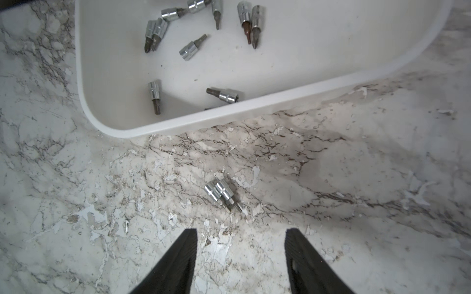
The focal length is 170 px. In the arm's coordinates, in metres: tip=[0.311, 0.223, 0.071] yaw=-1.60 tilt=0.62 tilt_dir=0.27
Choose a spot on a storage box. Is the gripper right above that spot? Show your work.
Storage box: at (318, 56)
Going straight down, the gripper lands at: (251, 211)
Gap right in the image ~ 0.064 m
Gap up in the image ~ 0.134 m
Image right, in the arm's axes = (cos(yaw), sin(yaw)) = (cos(-1.60), sin(-1.60)) = (-0.029, -1.000)
Image up, in the arm's axes = (-sin(yaw), cos(yaw)) = (1.000, -0.029)
Move = gap right * image right + gap up * image up = 0.064 * (-0.029, -1.000) + 0.134 * (1.000, -0.029) = (0.132, -0.068) m
Target = tip + move = (0.311, 0.223) + (0.132, -0.068) = (0.443, 0.155) m
Distance to move = sqrt(0.132**2 + (-0.068)**2) = 0.148 m
Lined up (within 0.02 m)? 0.148 >= 0.02, so no
